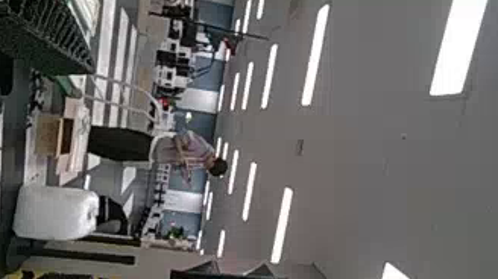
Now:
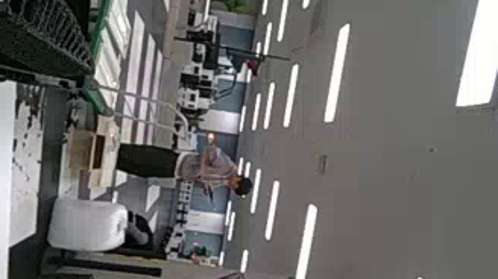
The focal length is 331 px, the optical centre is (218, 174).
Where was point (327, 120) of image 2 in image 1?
[304, 103]
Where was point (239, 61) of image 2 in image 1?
[216, 39]
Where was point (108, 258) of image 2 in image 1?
[79, 246]
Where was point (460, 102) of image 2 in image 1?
[434, 91]
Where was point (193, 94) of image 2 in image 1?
[170, 72]
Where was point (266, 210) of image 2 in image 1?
[243, 191]
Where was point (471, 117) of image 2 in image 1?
[444, 106]
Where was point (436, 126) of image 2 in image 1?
[410, 115]
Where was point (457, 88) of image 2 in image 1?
[432, 77]
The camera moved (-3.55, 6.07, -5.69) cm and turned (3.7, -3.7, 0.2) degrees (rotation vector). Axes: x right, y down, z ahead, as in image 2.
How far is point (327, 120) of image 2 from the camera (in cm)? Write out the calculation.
In image 1: (304, 103)
Lens distortion: small
Without the rotation = (304, 103) rotated by (-3.7, 3.7, -0.2) degrees = (326, 124)
Shift in y = 124 - 120 = 4 px, too small to triangulate
Depth ≈ 452.6 cm
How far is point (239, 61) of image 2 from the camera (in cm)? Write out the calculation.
In image 1: (216, 39)
Lens distortion: small
Without the rotation = (216, 39) rotated by (-3.7, 3.7, -0.2) degrees = (237, 63)
Shift in x = 237 - 239 = -2 px, too small to triangulate
Depth ≈ 690.3 cm
